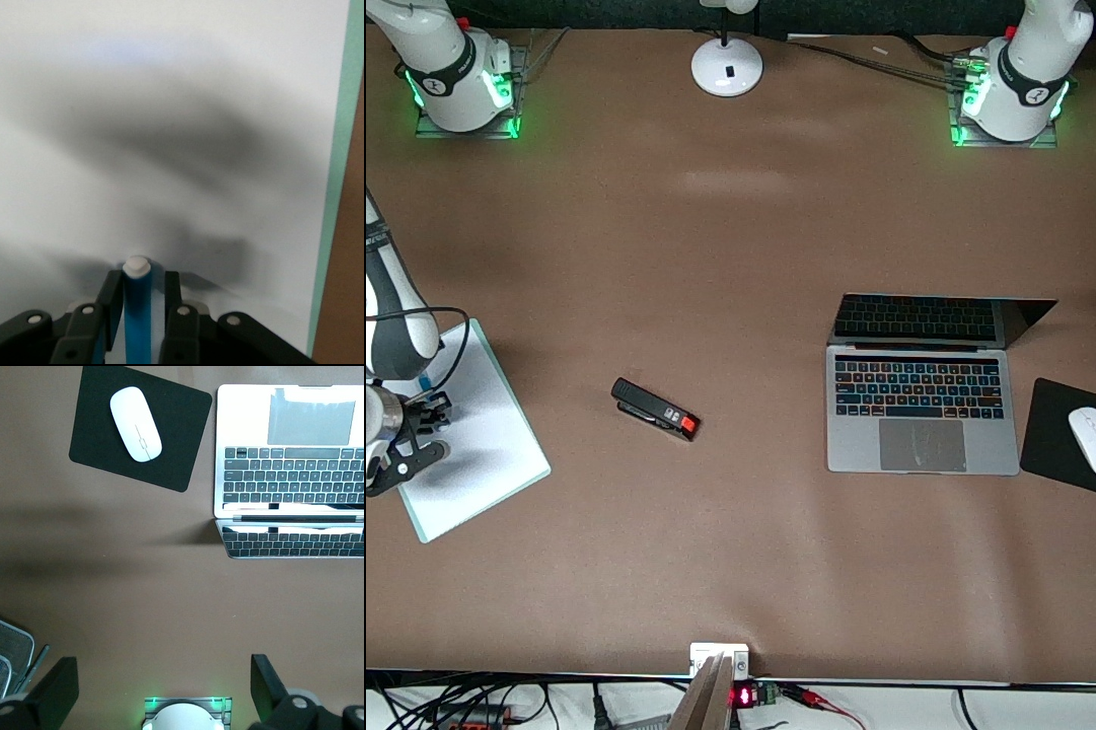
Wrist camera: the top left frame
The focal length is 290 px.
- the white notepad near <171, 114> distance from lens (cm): 14.2
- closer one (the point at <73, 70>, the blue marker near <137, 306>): point at <73, 70>
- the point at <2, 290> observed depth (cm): 17.7
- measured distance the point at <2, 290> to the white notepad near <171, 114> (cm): 15.2
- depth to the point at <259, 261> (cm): 16.2
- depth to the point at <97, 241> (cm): 16.3
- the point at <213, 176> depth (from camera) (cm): 15.0
